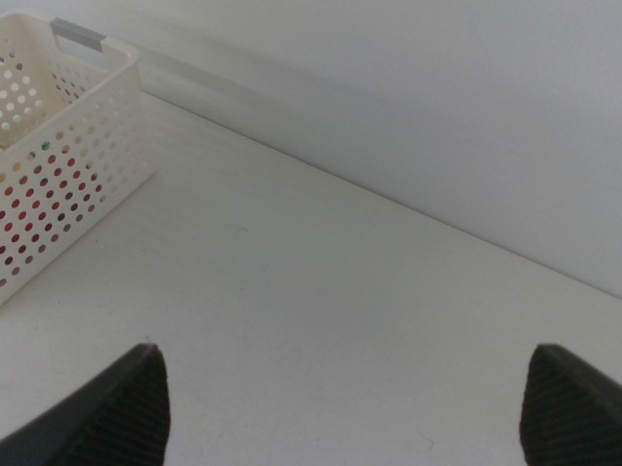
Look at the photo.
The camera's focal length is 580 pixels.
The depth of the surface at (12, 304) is 21.3 inches.
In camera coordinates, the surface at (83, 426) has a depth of 3.3 inches.
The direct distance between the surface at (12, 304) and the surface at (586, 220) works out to 20.5 inches.
